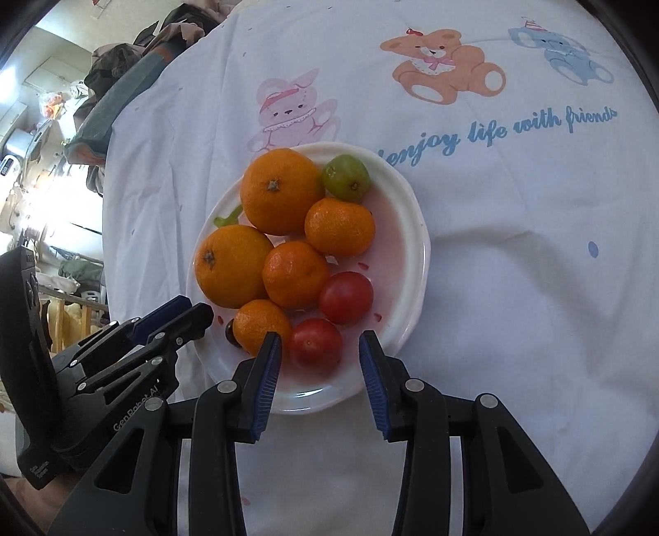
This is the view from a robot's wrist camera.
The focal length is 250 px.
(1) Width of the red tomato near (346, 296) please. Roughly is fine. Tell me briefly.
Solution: Something like 3 cm.
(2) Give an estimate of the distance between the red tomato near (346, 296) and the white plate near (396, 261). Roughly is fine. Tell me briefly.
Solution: The distance is about 4 cm.
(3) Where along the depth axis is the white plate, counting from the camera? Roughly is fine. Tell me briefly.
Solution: Estimated at 14 cm.
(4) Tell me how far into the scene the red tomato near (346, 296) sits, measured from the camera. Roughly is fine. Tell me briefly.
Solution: Somewhere near 14 cm.
